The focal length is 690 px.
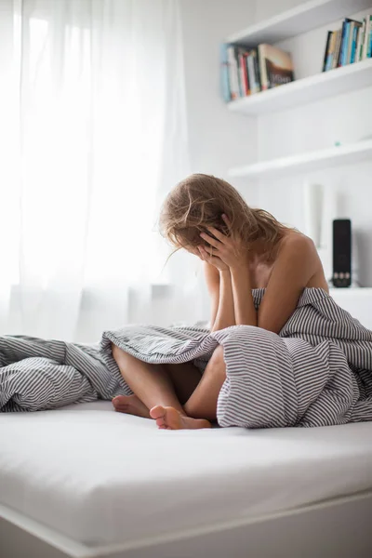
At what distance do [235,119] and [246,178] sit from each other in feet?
0.96

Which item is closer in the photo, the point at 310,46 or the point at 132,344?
the point at 132,344

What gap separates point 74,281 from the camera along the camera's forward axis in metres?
2.79

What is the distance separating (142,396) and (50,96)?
167 centimetres

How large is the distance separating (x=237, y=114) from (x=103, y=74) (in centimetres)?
77

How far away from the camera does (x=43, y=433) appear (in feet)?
3.79

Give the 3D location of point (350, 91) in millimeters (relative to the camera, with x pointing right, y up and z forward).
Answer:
(712, 813, 3006)

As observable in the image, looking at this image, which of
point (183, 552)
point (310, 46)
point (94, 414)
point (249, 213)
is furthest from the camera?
point (310, 46)

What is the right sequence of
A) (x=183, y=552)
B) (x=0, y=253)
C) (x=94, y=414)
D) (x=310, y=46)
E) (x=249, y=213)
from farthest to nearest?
(x=310, y=46), (x=0, y=253), (x=249, y=213), (x=94, y=414), (x=183, y=552)

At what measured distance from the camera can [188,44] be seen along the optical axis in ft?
10.7

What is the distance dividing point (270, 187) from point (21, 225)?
50.5 inches

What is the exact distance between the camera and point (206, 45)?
10.9 ft

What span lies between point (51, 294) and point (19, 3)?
1152 mm

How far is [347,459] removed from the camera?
103cm

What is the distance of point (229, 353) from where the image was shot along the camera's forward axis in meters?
1.27

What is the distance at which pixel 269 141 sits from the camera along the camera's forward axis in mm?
3414

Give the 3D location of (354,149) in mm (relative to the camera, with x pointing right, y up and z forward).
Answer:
(669, 514, 2746)

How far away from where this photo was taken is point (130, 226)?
117 inches

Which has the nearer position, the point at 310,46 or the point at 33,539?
the point at 33,539

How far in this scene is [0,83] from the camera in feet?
8.80

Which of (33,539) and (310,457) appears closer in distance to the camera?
(33,539)

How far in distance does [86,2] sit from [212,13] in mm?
722

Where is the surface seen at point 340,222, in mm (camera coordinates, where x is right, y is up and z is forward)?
(623, 226, 2787)
